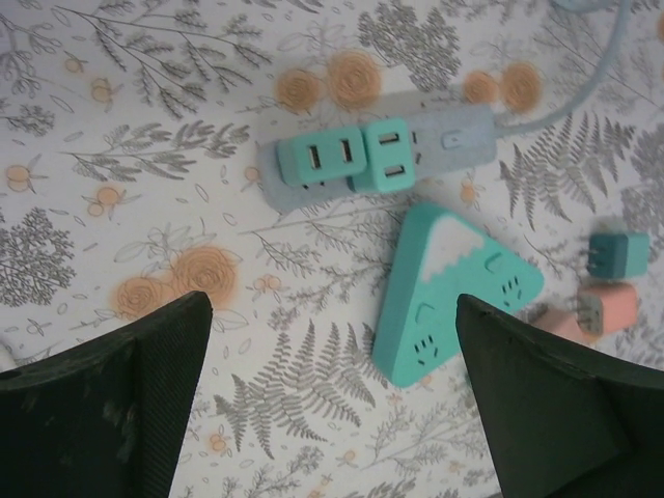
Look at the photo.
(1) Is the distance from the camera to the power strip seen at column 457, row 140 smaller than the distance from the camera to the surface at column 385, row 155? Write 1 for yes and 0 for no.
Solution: 0
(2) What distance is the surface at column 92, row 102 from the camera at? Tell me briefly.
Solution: Depth: 241 millimetres.
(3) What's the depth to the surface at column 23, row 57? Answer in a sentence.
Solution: The camera is 227 millimetres from the surface at column 23, row 57.
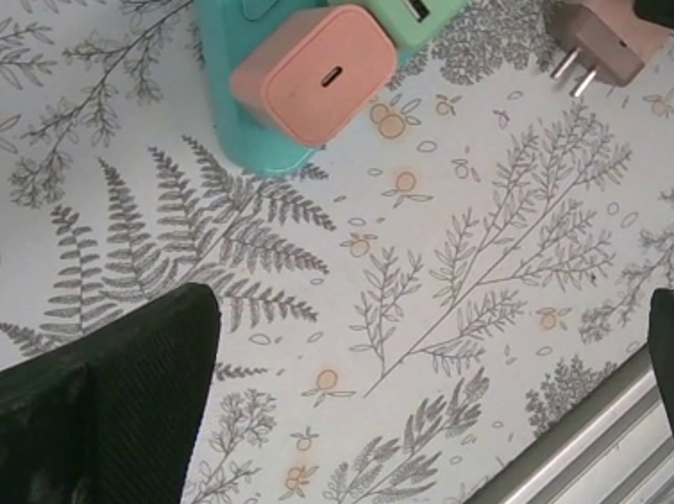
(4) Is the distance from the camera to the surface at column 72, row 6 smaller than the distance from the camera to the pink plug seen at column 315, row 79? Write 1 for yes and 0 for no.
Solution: 0
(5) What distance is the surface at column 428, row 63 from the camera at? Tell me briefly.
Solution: Depth: 292 millimetres.
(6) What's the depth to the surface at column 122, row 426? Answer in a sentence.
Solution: The camera is 111 millimetres from the surface at column 122, row 426.
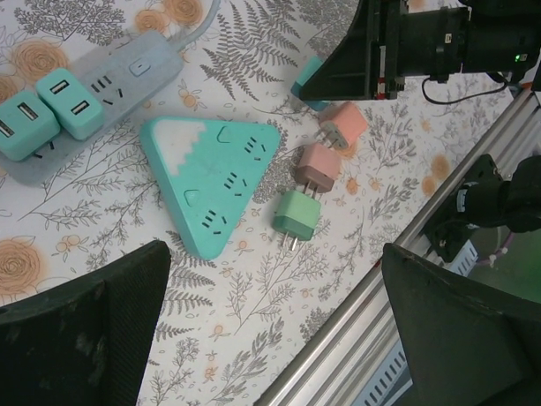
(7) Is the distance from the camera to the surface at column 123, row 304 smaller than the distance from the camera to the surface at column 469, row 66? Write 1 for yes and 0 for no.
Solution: 1
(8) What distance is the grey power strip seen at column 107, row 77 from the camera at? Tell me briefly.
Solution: Depth: 293 millimetres.
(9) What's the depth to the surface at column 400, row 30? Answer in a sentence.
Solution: The camera is 306 millimetres from the surface at column 400, row 30.
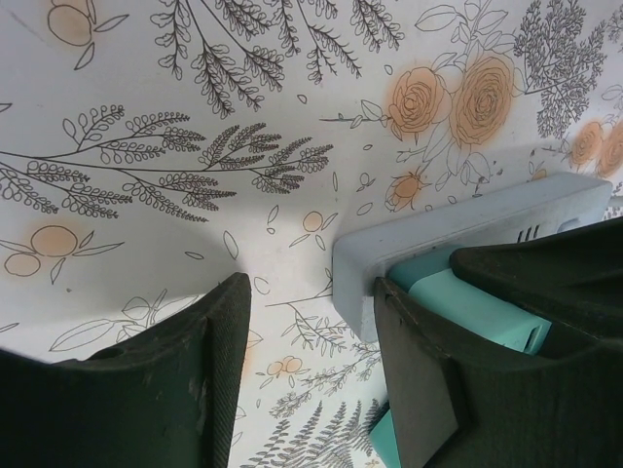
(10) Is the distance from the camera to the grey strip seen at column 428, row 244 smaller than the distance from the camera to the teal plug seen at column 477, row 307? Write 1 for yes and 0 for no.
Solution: 0
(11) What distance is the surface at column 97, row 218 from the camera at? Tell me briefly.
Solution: Depth: 118 millimetres.
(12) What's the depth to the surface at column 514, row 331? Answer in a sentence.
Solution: The camera is 122 millimetres from the surface at column 514, row 331.
